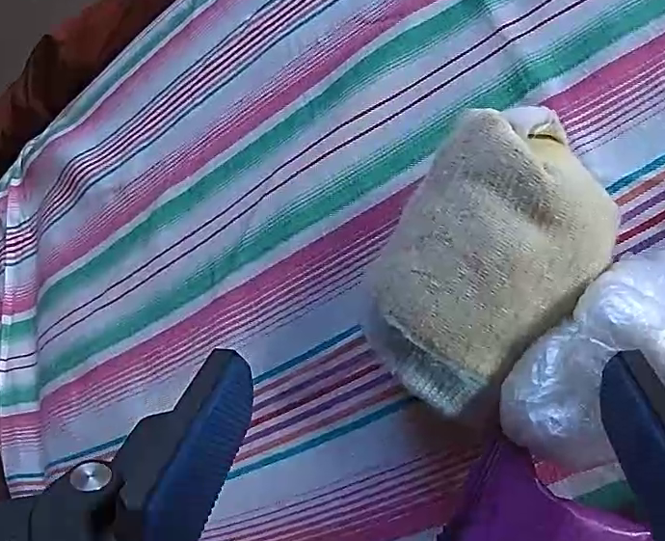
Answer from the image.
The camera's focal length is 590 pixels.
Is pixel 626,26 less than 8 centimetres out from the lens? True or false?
False
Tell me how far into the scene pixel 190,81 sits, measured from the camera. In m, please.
Roughly 0.307 metres from the viewpoint.
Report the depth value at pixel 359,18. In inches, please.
It's about 9.6 inches away.
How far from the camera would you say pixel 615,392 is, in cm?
Estimated at 10.0 centimetres.
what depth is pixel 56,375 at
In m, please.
That's 0.304 metres.
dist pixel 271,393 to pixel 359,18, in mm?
Approximately 162 millimetres.
